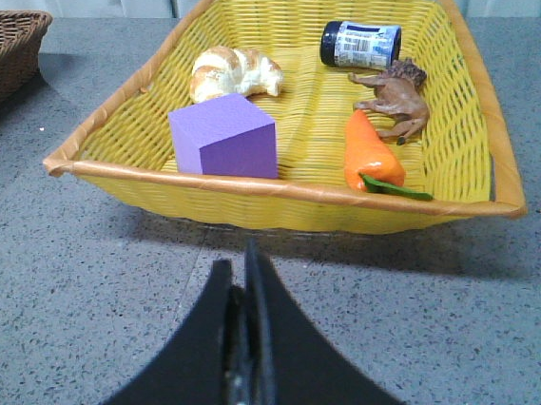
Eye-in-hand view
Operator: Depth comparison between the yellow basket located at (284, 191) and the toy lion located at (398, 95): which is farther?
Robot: toy lion
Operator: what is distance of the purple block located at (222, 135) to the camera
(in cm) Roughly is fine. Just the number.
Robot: 32
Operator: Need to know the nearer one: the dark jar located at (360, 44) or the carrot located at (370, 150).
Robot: carrot
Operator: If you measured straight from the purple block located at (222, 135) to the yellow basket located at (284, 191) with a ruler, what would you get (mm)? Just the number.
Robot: 71
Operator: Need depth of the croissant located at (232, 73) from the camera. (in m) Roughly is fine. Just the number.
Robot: 0.46
